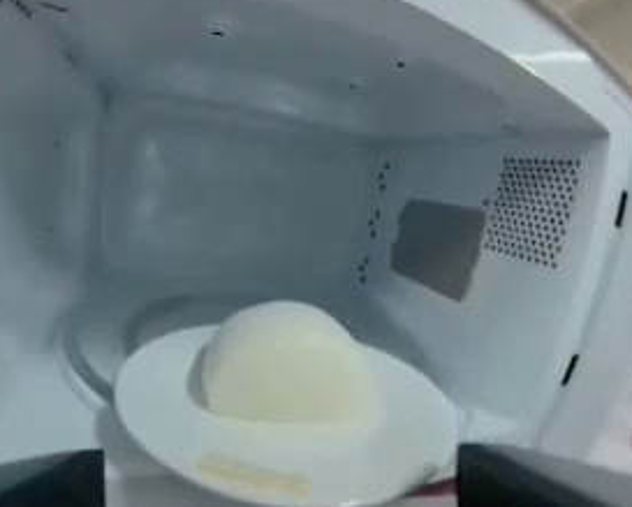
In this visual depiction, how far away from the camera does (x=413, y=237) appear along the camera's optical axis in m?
0.32

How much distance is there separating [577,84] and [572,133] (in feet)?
0.16

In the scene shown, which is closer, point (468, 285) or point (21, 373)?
point (21, 373)

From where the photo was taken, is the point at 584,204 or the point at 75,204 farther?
the point at 75,204

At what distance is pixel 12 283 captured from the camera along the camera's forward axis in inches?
5.84

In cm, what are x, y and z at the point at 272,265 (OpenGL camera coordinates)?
(-4.7, -1.2, -37.3)

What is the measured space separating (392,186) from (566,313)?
216 millimetres

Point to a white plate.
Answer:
(403, 445)

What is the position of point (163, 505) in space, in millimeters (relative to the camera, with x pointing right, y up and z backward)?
(-62, -105, -115)

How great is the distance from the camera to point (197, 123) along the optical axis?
0.32 m

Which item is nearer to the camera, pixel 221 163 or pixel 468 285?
pixel 468 285

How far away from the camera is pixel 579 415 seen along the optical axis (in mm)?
188

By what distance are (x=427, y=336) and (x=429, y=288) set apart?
40 mm

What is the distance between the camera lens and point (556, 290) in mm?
184

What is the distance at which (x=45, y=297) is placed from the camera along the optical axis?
0.639 feet

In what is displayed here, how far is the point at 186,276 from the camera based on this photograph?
33.6 centimetres

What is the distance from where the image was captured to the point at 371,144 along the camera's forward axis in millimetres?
374

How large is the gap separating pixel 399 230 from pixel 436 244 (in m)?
0.06
